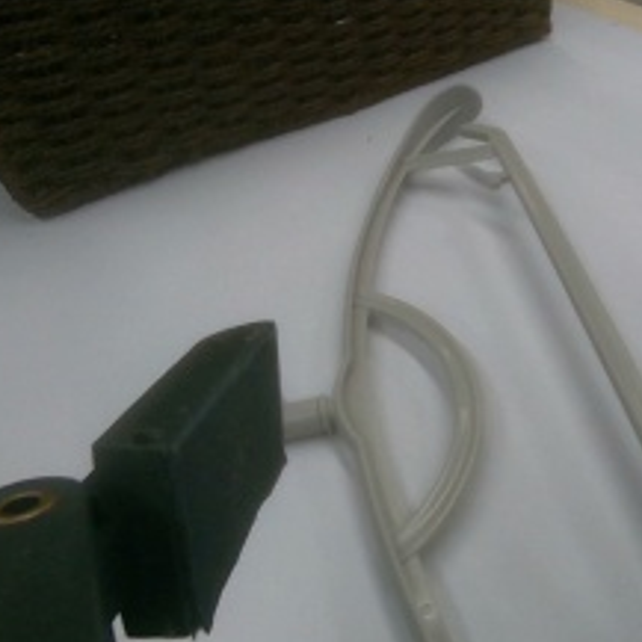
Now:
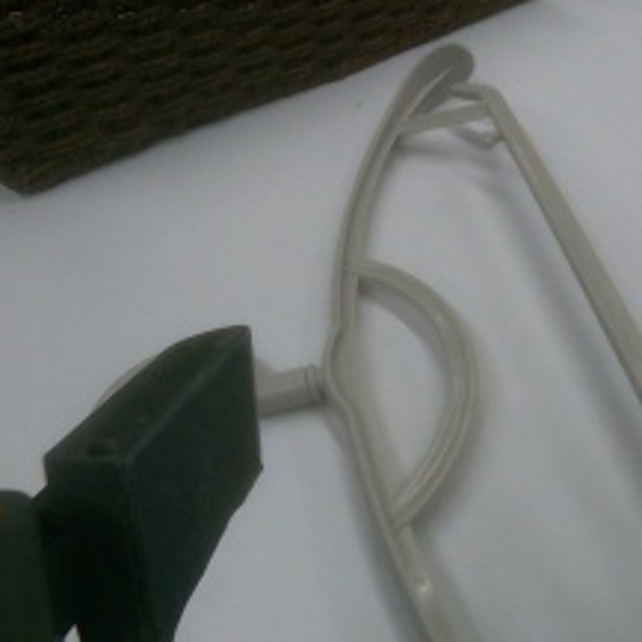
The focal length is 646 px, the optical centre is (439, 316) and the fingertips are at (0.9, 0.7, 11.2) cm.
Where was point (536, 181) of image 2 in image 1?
[541, 222]
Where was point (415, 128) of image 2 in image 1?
[424, 165]
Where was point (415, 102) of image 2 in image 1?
[424, 139]
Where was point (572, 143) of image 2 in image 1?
[575, 185]
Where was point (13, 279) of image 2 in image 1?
[30, 300]
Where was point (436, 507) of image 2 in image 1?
[442, 539]
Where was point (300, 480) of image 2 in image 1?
[312, 511]
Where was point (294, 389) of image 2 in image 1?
[306, 418]
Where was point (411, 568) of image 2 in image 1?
[418, 596]
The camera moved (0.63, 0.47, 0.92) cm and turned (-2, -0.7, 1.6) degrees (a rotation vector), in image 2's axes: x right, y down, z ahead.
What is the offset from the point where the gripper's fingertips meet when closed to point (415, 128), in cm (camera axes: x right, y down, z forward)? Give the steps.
In image 1: (424, 165)
Lens distortion: small, but the point shifts too little to triangulate reliably
Estimated depth ≈ 33.1 cm
Right of the camera = (x - centre x) * depth / focal length = (415 - 439) * 33.1 / 646 = -1.2 cm
Down from the camera = (y - centre y) * depth / focal length = (128 - 316) * 33.1 / 646 = -9.6 cm
Offset = (right, down, depth) - fingertips = (-1.2, -9.6, 33.1) - (0.9, 0.7, 11.2) = (-2.1, -10.3, 21.9) cm
Between the fingers? no
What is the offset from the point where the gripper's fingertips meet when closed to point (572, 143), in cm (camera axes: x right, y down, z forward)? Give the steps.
In image 1: (575, 185)
Lens distortion: small
Corrected for the turn = (575, 185) rotated by (2, 0.7, -1.6) degrees = (580, 157)
Parallax in y = 157 - 143 = 14 px
Pixels from centre = 157 - 316 = -159 px
Depth = (focal length * move down - pixels from centre * move ahead) / parallax = (646 * 0.47 - (-159) * 0.92) / 14 = (303.62 - (-146.28)) / 14 = 449.9 / 14 = 32.1 cm
Right of the camera = (x - centre x) * depth / focal length = (572 - 439) * 32.1 / 646 = 6.6 cm
Down from the camera = (y - centre y) * depth / focal length = (143 - 316) * 32.1 / 646 = -8.6 cm
Offset = (right, down, depth) - fingertips = (6.6, -8.6, 32.1) - (0.9, 0.7, 11.2) = (5.7, -9.3, 20.9) cm
Between the fingers? no
